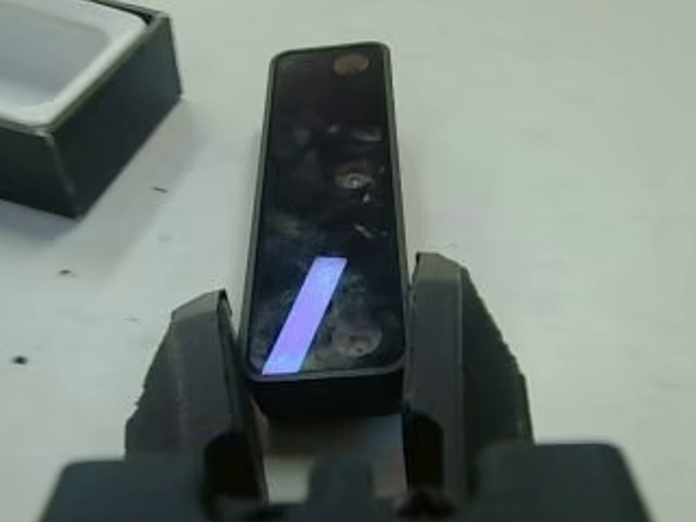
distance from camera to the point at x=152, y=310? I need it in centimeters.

Around 12 centimeters

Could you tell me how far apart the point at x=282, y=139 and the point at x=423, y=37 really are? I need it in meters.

Around 0.08 meters

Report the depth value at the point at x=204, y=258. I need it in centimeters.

Around 13 centimeters

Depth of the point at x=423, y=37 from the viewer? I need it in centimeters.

Around 19 centimeters

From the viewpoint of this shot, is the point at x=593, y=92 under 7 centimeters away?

No

